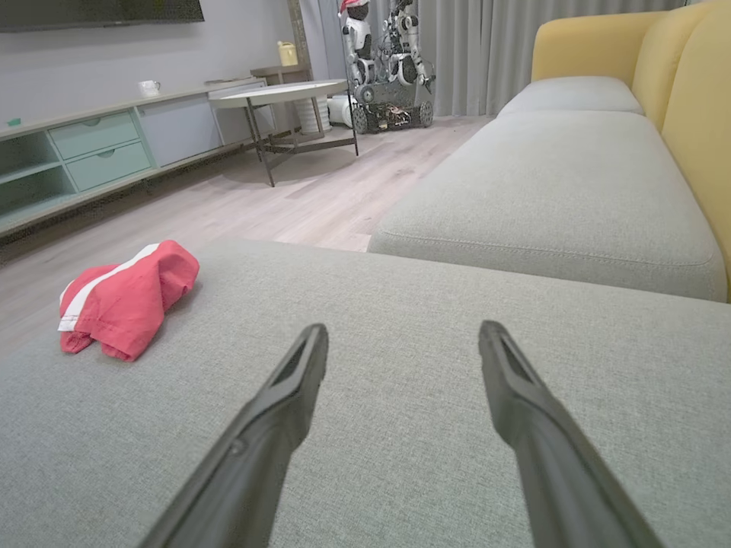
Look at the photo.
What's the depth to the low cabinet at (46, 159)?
1.85 m.
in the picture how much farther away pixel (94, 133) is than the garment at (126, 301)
1.54 m.
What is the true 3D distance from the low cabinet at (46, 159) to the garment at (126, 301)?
1.98 m.
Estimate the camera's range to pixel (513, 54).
3.24 m.
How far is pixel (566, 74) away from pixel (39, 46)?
2.97 m.
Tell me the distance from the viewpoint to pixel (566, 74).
2.41 m.
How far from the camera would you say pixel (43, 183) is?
1.95 m.
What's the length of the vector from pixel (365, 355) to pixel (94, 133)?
2.22 m.
